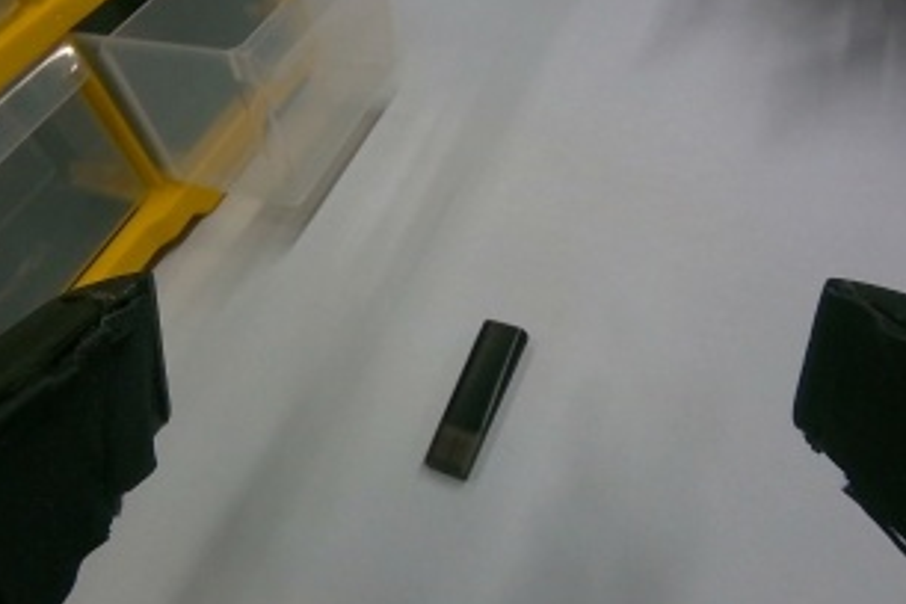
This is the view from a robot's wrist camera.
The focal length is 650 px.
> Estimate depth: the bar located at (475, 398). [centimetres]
roughly 23.2 centimetres
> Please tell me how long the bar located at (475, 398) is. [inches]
roughly 2.4 inches
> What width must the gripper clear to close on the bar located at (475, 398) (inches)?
roughly 0.7 inches
